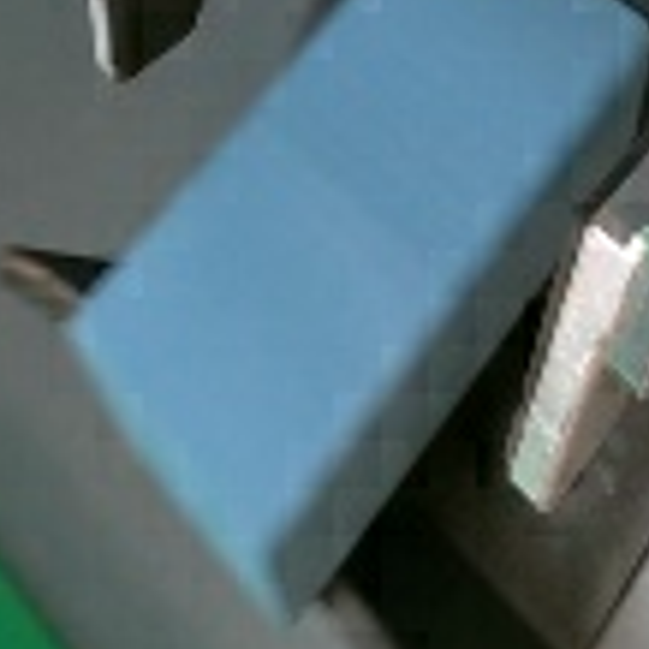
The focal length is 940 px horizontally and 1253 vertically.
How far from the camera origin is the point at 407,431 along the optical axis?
0.16 meters

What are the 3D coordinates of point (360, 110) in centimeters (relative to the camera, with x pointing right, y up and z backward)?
(0.6, 2.8, -16.9)

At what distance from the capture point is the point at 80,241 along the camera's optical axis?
0.28m

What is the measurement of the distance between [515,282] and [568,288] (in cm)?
5.2

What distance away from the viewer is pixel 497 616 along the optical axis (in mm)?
195

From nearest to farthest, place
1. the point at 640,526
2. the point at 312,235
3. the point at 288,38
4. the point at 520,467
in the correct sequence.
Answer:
the point at 520,467 → the point at 312,235 → the point at 640,526 → the point at 288,38

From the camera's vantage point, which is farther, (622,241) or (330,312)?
(330,312)

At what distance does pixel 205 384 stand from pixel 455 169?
0.05m

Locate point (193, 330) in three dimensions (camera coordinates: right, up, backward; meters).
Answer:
(-0.022, -0.001, -0.154)

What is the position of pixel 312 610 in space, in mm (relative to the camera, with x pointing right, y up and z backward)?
(-3, -55, -238)

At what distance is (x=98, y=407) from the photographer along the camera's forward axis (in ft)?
0.90

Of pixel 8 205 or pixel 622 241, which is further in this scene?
pixel 8 205

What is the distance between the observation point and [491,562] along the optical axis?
0.21 metres

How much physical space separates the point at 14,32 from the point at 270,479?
196 mm

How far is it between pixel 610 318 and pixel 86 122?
0.20 meters

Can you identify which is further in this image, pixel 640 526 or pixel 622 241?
pixel 640 526

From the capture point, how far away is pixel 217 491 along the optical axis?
143 millimetres

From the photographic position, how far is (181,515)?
0.26 meters

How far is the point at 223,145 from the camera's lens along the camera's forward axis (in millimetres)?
169

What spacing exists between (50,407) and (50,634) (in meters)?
0.05

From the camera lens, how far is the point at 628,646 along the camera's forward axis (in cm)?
20.0

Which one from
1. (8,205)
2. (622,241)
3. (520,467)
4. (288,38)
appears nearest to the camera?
(622,241)

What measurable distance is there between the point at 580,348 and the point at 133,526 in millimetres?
174
